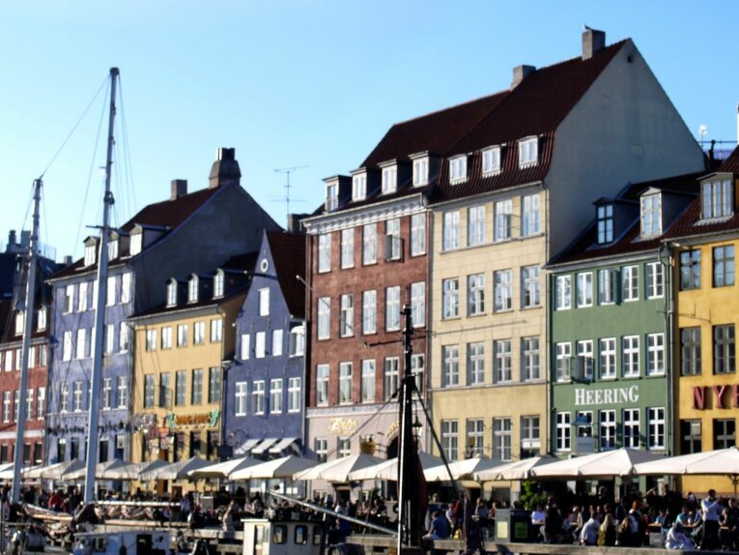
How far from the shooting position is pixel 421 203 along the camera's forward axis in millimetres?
64440

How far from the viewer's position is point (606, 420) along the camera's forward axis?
55.4 metres

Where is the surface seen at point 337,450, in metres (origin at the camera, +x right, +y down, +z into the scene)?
(-1.26, 6.84, 67.14)

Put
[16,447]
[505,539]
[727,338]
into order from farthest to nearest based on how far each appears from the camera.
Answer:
[16,447] > [727,338] > [505,539]

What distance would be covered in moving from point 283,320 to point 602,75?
61.6 feet

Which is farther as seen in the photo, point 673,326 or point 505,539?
point 673,326

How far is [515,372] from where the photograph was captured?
5938cm

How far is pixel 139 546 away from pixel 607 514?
13007mm

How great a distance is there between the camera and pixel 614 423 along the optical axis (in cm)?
5500

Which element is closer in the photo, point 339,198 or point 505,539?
point 505,539

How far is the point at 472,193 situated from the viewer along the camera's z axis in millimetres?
61809

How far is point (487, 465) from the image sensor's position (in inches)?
1901

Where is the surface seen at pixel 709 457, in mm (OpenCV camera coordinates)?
(7838, 4154, 38831)

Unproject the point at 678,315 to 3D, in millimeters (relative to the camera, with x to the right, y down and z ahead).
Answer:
(9752, 1205, 53100)

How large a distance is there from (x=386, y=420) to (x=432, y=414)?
6.93 feet

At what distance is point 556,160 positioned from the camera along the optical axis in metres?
59.2

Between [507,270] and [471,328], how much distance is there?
274cm

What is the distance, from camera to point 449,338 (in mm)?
62682

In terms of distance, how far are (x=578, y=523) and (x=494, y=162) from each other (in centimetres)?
2271

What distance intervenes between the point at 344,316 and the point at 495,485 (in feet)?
41.4

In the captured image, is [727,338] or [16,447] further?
[16,447]

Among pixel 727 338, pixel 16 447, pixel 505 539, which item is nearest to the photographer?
pixel 505 539

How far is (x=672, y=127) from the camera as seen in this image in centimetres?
6378
